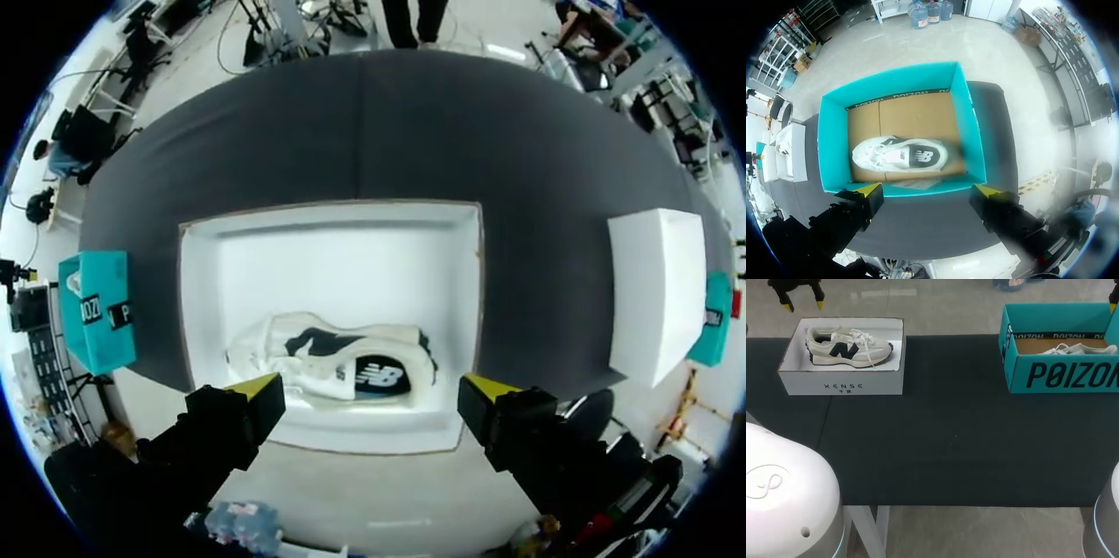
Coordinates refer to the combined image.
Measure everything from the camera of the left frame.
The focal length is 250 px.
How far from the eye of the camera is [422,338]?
13.14 inches

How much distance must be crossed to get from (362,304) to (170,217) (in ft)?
1.419

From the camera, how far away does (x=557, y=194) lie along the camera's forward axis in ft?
1.017

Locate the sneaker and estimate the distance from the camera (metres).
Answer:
[338, 360], 0.253 metres

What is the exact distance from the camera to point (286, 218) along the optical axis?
0.904ft

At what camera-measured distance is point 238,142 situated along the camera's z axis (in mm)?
341

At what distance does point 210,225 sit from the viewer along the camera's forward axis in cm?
26.3

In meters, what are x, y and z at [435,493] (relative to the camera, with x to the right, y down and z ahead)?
(0.085, 0.291, 0.245)

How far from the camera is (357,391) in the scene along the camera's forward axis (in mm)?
272

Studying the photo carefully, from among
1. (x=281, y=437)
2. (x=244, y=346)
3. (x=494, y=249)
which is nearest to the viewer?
(x=281, y=437)

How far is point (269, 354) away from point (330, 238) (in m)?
0.177

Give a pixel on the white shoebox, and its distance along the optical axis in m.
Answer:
(350, 250), 0.338 m

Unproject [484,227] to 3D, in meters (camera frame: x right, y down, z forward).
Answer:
(0.158, -0.084, 0.324)

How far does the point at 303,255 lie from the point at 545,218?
38.4 centimetres

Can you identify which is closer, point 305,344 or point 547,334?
point 305,344

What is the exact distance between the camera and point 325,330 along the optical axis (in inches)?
12.61

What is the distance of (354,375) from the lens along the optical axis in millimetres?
258

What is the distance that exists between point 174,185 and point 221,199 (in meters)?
0.164
